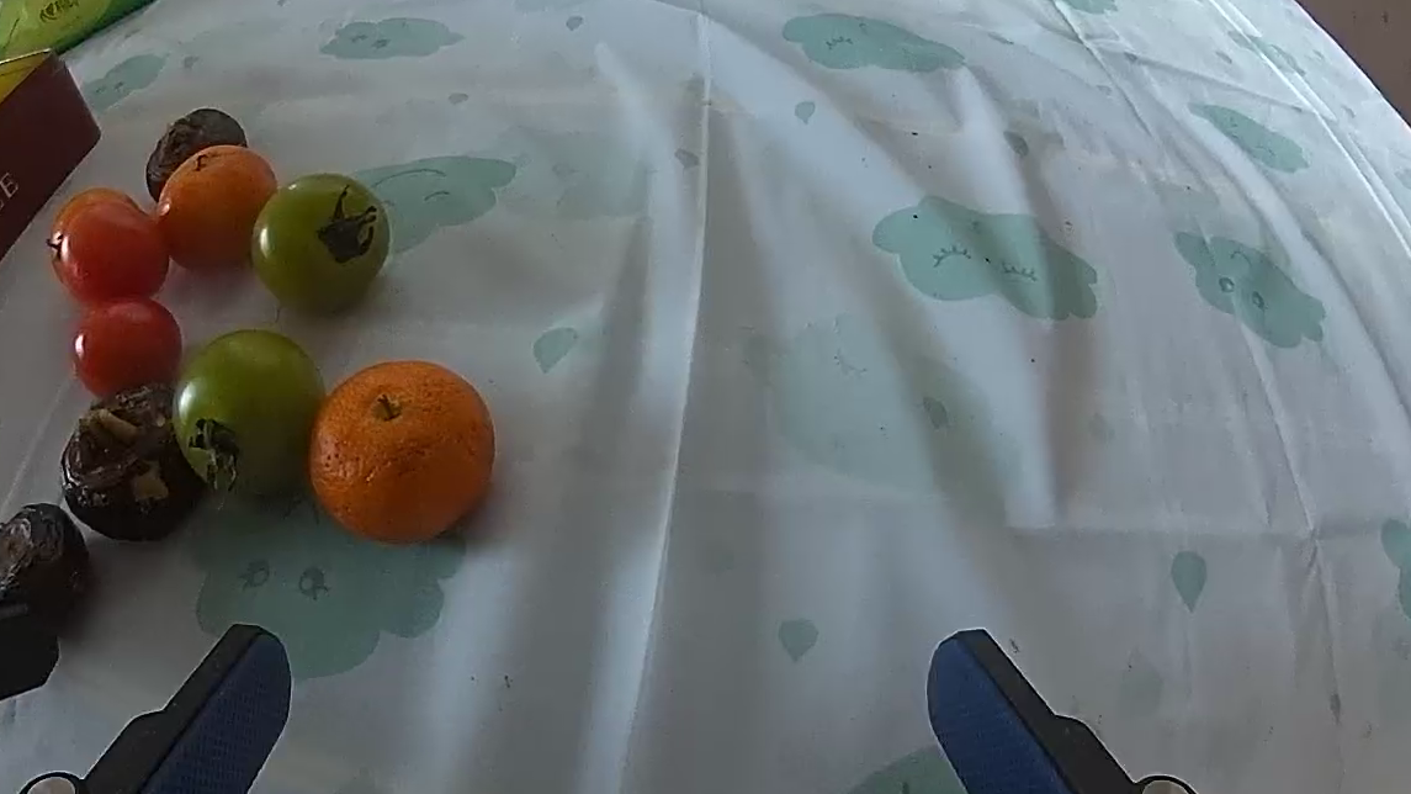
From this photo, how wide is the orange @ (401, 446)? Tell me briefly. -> To fit around the orange @ (401, 446), the fingers should spread 3.7 centimetres.
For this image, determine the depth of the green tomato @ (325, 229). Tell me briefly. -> The green tomato @ (325, 229) is at a depth of 17.6 centimetres.
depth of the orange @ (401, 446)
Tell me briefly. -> The orange @ (401, 446) sits 14.0 centimetres from the camera.
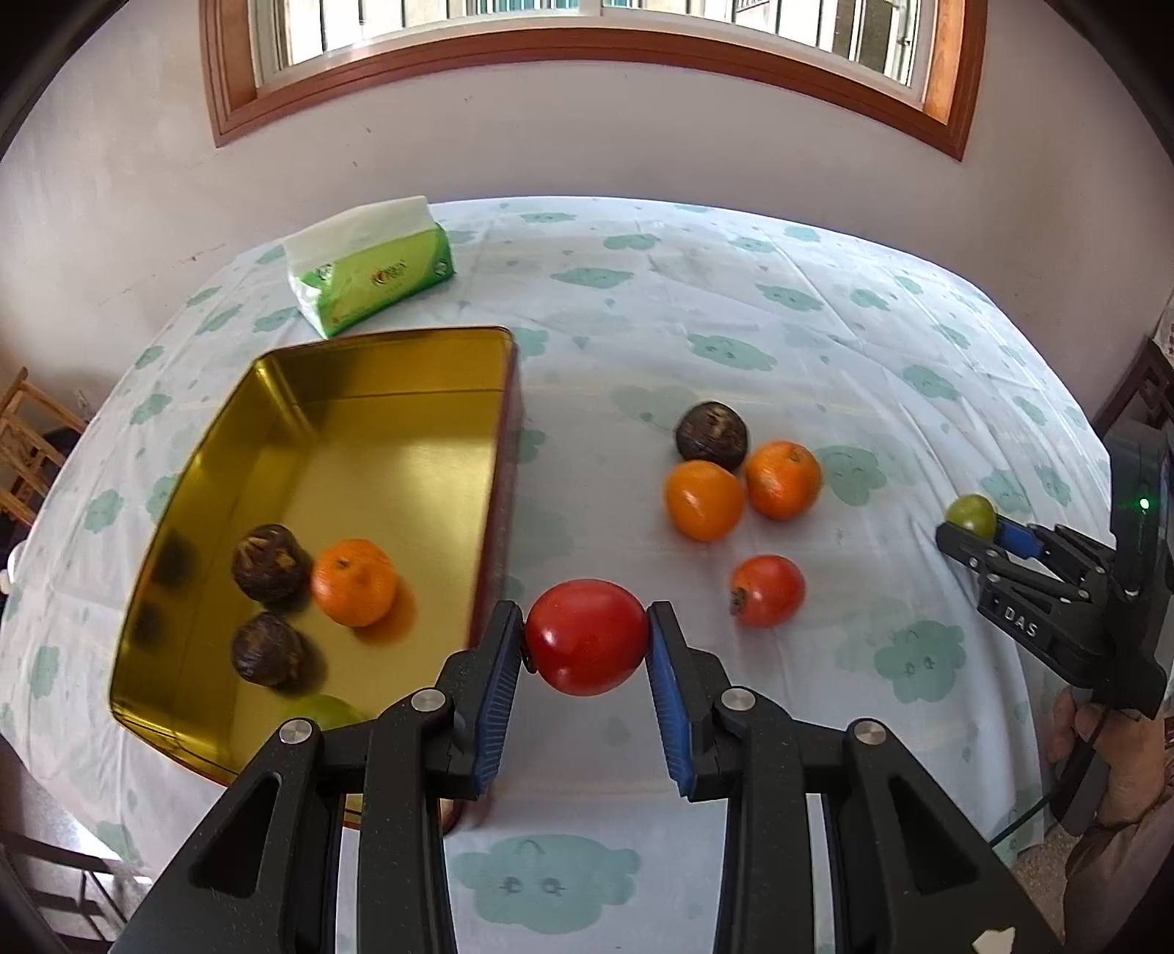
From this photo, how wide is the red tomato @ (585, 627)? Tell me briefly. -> To fit around the red tomato @ (585, 627), the fingers should spread 3.0 centimetres.
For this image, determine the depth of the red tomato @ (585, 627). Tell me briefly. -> The red tomato @ (585, 627) is at a depth of 10.4 centimetres.
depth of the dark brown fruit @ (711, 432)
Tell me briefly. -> The dark brown fruit @ (711, 432) sits 22.5 centimetres from the camera.
